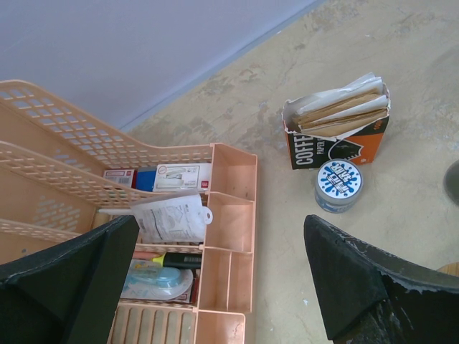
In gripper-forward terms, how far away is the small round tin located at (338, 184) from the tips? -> 17.3 cm
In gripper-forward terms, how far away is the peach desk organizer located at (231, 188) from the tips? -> 24.0 cm
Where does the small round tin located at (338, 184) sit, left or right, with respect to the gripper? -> Right
